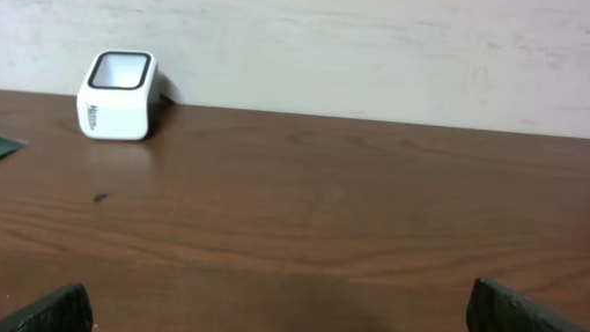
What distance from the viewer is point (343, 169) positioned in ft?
1.539

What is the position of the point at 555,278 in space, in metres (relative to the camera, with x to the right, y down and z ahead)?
(0.230, 0.099, 0.340)

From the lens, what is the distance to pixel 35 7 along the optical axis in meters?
0.528

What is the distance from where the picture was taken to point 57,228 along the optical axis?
0.328m

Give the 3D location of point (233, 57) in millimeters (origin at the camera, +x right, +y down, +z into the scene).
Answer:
(-94, -163, 563)

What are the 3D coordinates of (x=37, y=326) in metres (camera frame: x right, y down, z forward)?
(-0.055, 0.034, 0.075)

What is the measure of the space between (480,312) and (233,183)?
0.351m

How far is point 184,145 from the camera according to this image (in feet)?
1.591

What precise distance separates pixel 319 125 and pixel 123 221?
1.057 ft

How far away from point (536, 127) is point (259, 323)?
0.559m

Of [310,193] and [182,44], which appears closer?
[310,193]

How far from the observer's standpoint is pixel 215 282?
296 millimetres

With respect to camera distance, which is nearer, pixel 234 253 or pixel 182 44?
pixel 234 253

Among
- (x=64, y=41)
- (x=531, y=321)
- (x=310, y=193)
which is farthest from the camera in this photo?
(x=64, y=41)

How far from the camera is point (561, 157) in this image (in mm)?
553

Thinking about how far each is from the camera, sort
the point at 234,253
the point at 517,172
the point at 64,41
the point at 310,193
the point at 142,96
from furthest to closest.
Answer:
the point at 64,41
the point at 517,172
the point at 142,96
the point at 310,193
the point at 234,253

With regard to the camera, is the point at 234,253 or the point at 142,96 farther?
the point at 142,96

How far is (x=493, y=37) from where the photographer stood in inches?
21.49

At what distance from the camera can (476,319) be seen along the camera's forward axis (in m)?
0.089

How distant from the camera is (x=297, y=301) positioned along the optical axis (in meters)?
0.289

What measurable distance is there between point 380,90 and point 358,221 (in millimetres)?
274

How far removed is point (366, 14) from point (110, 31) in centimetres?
37.2

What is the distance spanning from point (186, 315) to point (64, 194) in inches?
8.16
